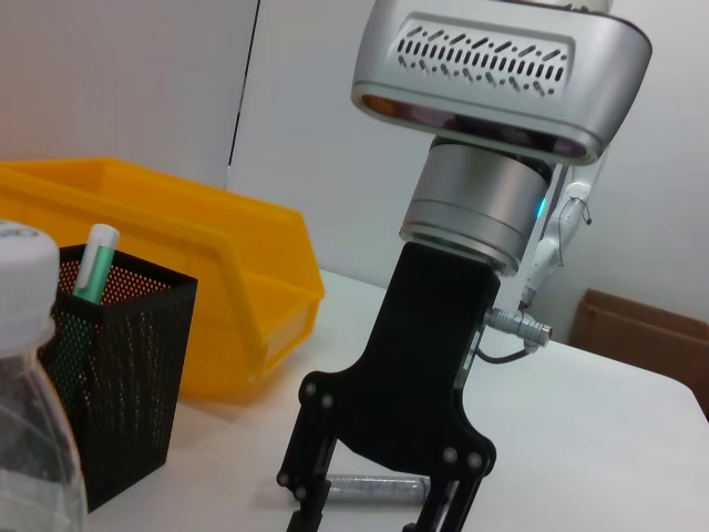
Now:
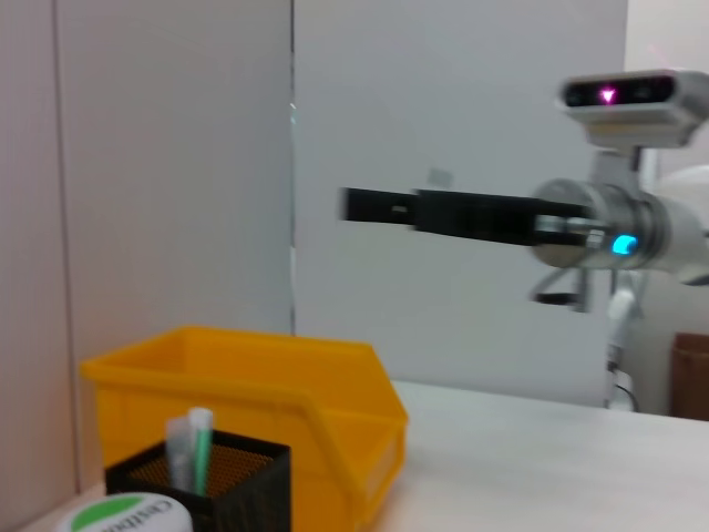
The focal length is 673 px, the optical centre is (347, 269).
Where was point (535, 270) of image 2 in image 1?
hidden
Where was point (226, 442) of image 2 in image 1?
[129, 266]
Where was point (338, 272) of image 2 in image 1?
[281, 146]
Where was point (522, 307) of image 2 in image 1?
hidden
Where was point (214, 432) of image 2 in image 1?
[116, 252]
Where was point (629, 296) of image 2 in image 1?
[555, 243]
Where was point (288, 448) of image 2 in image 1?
[194, 280]
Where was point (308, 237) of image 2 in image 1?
[257, 103]
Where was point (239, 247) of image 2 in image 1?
[181, 92]
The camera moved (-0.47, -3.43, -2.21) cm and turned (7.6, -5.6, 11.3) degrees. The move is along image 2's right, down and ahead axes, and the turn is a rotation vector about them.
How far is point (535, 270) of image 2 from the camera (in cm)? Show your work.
Match in image 1: hidden, so can't triangulate
Estimated depth: about 82.6 cm
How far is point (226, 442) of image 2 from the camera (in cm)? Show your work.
Match in image 1: (129, 266)
Lens distortion: small
With the camera's turn undone = (129, 266) rotated by (-7.6, 5.6, -11.3) degrees = (209, 390)
Parallax in y = 390 - 442 = -52 px
Pixels from centre = 390 - 269 = 121 px
Depth = (focal length * move down - pixels from centre * move ahead) / parallax = (673 * (-3.43) - 121 * (-2.21)) / (-52) = (-2308.39 - (-267.41)) / (-52) = -2040.98 / (-52) = 39.2 cm
